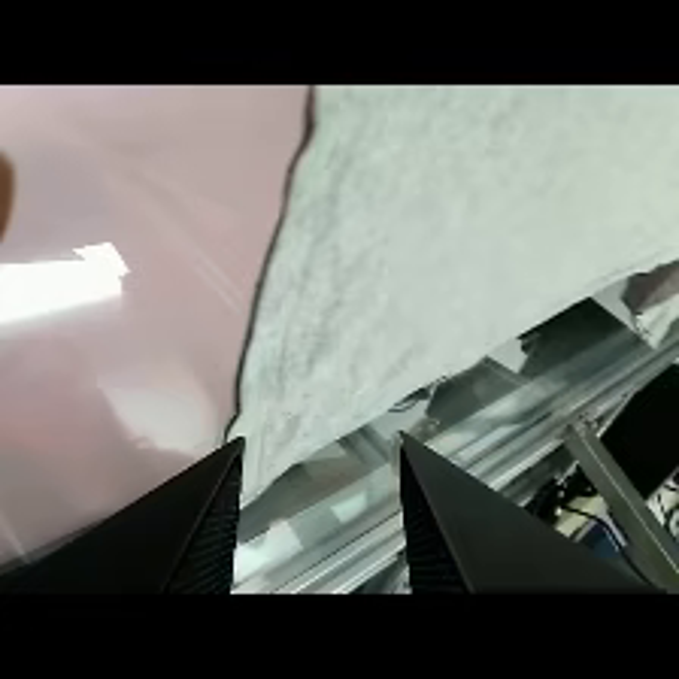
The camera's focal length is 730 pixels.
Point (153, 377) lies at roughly 202 mm from the camera.
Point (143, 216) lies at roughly 164 mm from the camera.
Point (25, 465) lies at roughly 197 mm from the camera.
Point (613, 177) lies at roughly 346 mm from the camera.
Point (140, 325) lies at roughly 183 mm from the camera.
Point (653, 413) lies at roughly 704 mm from the camera.
